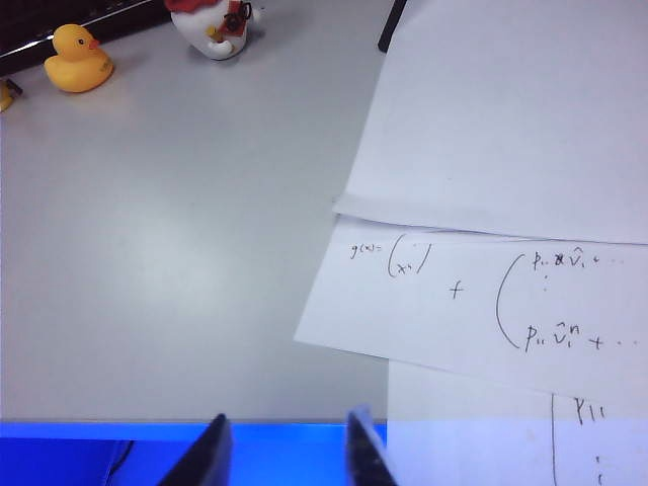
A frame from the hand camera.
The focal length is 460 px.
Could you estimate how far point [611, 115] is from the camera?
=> 21 cm.
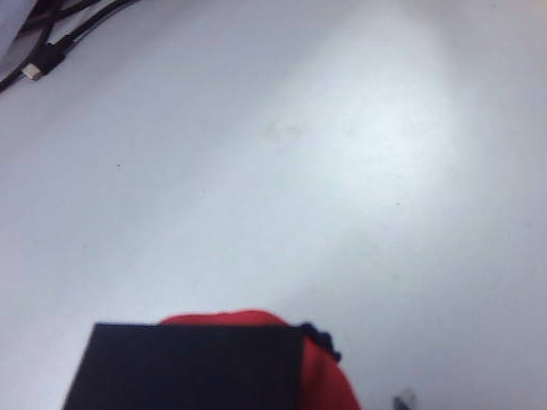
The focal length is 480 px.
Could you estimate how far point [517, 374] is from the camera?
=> 11 cm.
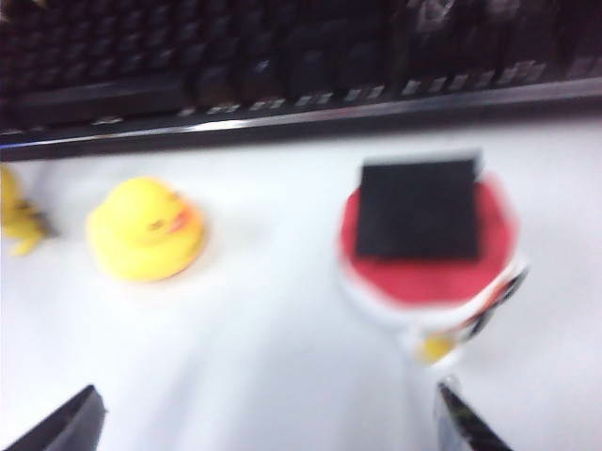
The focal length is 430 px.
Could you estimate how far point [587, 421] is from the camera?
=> 13 cm.
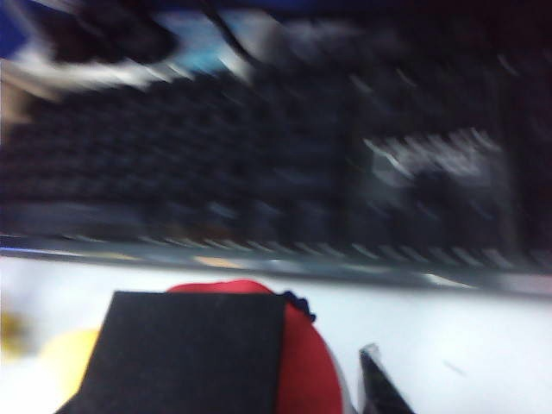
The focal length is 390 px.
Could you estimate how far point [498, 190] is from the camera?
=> 16 cm.
